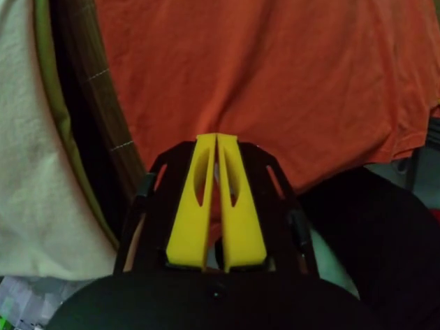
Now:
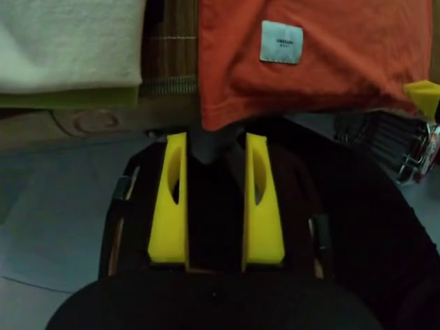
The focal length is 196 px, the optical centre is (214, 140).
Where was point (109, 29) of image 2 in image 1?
[92, 251]
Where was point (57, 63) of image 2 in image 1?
[76, 268]
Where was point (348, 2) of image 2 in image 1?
[329, 56]
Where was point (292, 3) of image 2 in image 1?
[250, 115]
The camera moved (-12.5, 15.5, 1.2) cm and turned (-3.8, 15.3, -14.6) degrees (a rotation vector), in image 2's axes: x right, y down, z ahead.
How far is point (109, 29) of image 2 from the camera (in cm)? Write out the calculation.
In image 1: (92, 251)
Lens distortion: too large to triangulate
Depth by eye ≈ 12.4 cm
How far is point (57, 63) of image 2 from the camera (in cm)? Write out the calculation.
In image 1: (76, 268)
Lens distortion: too large to triangulate
Depth by eye ≈ 11.8 cm
